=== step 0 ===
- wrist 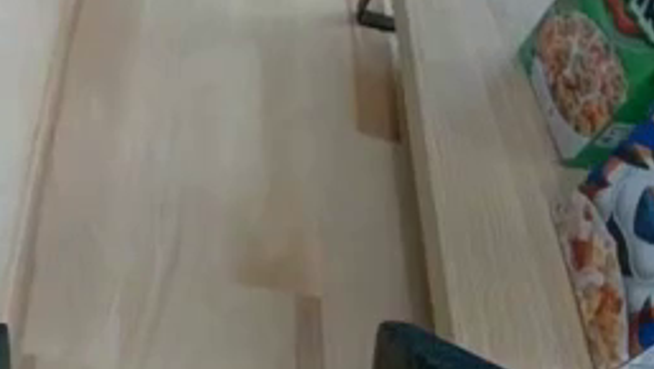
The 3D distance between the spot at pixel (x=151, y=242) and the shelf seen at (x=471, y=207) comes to 126 millimetres.
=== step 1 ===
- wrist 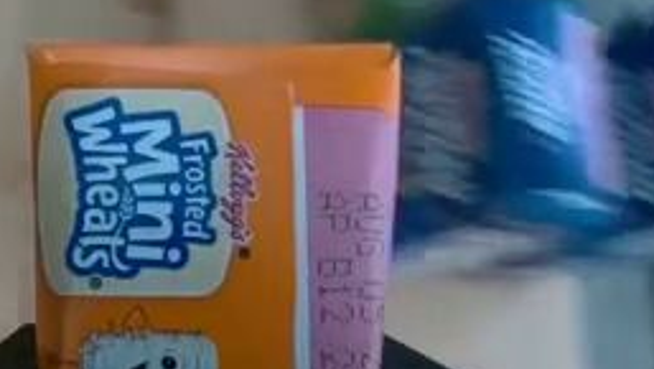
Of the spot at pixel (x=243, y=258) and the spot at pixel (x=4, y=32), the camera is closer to the spot at pixel (x=243, y=258).
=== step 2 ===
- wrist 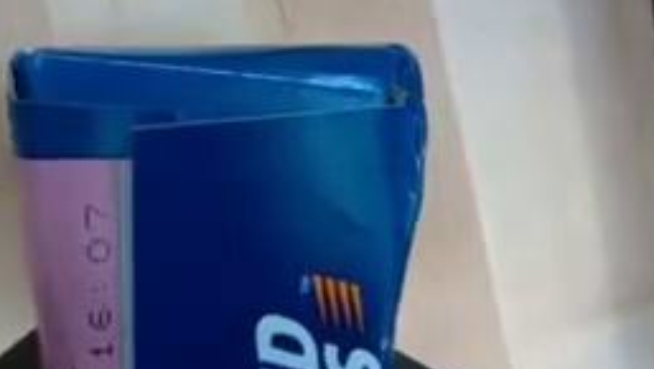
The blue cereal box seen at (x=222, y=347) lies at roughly 73 millimetres from the camera.
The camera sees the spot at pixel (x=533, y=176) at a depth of 225 millimetres.
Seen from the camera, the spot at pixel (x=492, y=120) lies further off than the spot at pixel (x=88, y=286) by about 148 millimetres.
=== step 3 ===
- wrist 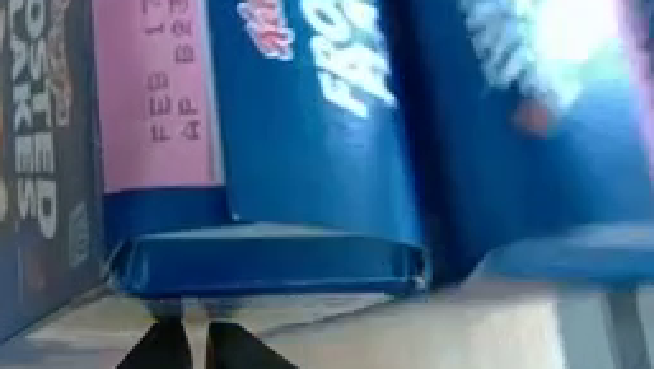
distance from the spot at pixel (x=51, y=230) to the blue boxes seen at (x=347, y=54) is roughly 40 millimetres
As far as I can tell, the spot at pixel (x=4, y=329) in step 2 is 191 millimetres from the camera.
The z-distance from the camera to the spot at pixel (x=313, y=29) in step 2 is 203 millimetres.
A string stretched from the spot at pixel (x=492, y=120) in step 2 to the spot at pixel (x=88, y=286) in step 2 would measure 161 millimetres.
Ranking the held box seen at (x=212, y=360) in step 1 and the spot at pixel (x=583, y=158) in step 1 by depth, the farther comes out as the spot at pixel (x=583, y=158) in step 1.
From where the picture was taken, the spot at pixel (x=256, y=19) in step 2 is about 198 millimetres away.
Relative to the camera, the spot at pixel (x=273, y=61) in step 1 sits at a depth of 90 millimetres.
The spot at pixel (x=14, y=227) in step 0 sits 308 millimetres from the camera.
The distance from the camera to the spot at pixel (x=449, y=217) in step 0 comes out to 334 millimetres.
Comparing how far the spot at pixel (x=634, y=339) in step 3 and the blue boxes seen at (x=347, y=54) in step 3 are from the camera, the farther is the spot at pixel (x=634, y=339) in step 3.
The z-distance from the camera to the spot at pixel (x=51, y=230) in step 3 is 94 millimetres.
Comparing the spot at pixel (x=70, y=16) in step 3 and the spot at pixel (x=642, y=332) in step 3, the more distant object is the spot at pixel (x=642, y=332) in step 3.
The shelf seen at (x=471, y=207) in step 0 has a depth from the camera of 342 millimetres.
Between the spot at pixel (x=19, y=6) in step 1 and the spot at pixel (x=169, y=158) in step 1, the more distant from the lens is the spot at pixel (x=19, y=6) in step 1.
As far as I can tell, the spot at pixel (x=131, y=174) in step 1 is 84 millimetres from the camera.
